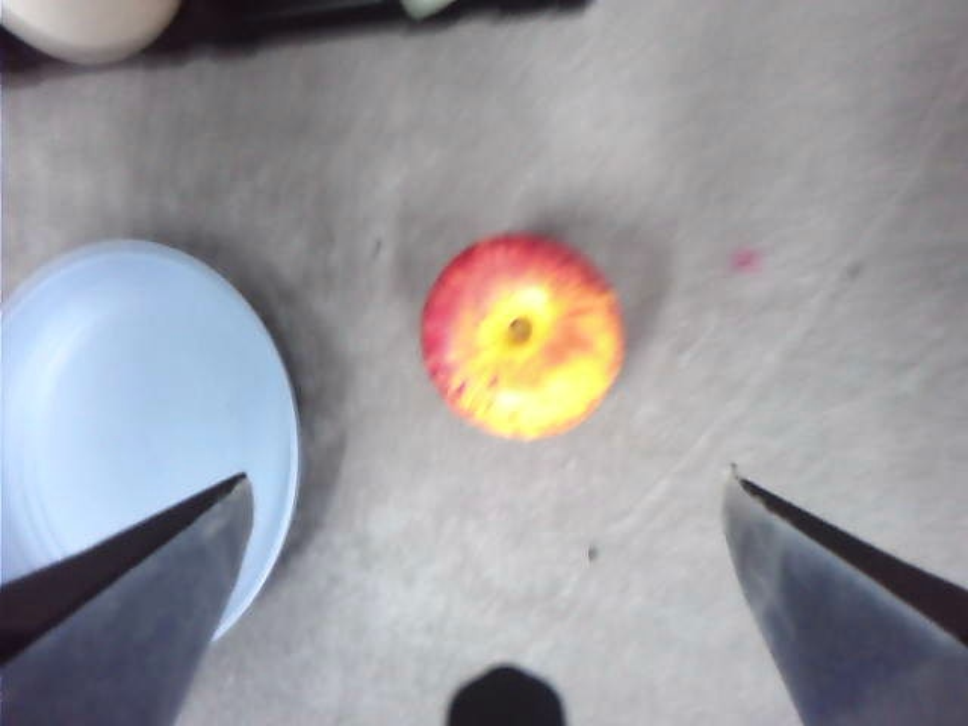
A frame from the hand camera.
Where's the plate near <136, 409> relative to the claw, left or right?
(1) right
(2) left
(2)
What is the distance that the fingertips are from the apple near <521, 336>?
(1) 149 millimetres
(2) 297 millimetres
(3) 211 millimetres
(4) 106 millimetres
(4)
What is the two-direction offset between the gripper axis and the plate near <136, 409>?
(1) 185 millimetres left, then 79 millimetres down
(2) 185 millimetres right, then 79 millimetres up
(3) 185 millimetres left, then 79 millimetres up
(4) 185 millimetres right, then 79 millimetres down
(1)
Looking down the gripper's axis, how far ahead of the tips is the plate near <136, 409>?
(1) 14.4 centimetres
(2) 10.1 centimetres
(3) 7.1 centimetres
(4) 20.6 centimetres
(4)
